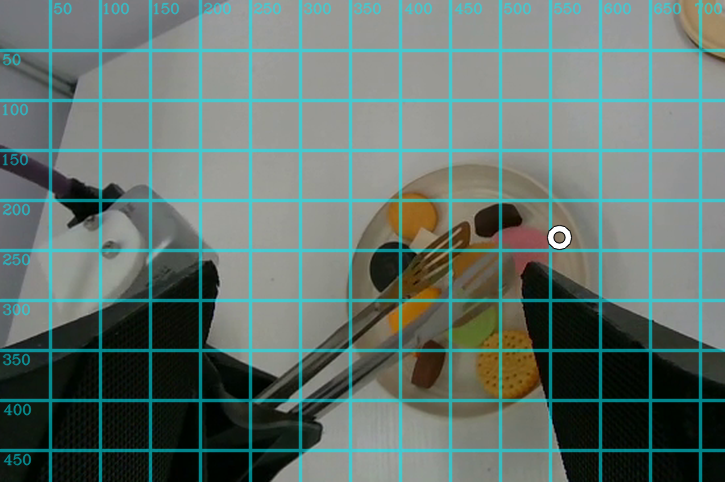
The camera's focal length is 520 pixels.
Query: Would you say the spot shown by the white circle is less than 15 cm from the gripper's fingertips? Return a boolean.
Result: false
